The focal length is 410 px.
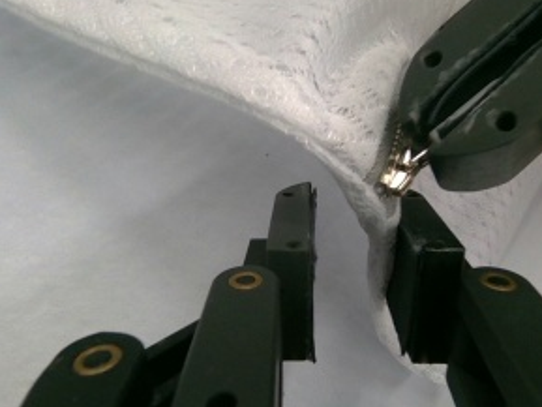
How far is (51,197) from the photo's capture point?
4.46 inches

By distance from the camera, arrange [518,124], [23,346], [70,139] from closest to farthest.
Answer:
[518,124] → [23,346] → [70,139]

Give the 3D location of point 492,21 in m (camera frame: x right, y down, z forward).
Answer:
(0.042, -0.034, 0.074)

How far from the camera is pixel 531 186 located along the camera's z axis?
167 millimetres

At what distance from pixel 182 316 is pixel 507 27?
10.0 centimetres

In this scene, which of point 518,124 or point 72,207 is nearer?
point 518,124

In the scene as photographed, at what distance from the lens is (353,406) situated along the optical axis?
11.4 cm

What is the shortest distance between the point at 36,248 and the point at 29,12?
0.07 m

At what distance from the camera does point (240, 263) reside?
121 mm

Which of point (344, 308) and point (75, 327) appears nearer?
point (75, 327)

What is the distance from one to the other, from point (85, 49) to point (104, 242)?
6.0 centimetres

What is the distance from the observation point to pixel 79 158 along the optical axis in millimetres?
119

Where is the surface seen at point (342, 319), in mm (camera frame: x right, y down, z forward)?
(22, 36, 122)

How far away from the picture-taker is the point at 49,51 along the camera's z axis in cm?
12.6

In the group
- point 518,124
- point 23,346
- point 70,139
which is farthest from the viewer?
point 70,139

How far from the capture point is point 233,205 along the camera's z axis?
4.93 inches

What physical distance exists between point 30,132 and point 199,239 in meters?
0.05

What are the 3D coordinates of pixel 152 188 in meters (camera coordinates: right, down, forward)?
(-0.034, -0.004, 0.121)

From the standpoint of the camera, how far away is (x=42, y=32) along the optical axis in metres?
0.13

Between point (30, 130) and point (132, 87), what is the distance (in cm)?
3.0

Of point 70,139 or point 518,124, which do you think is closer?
point 518,124

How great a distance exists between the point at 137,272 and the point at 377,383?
0.08 meters

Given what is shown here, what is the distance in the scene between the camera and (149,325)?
4.26 inches
